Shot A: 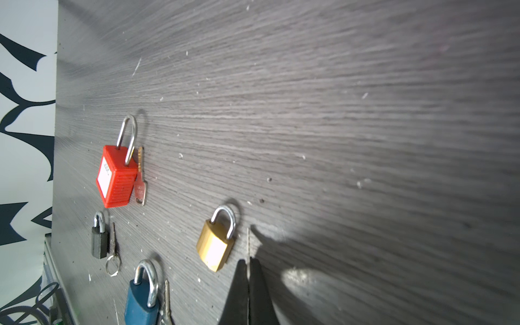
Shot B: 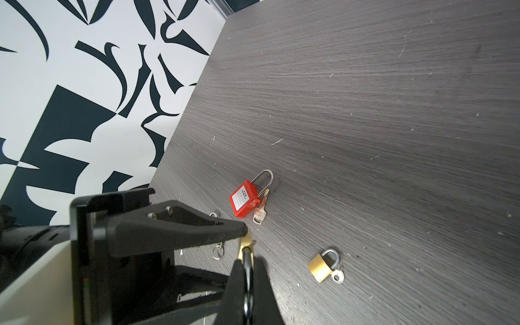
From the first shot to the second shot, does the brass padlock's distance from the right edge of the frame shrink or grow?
shrink
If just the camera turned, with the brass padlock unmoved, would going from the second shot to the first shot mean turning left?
no
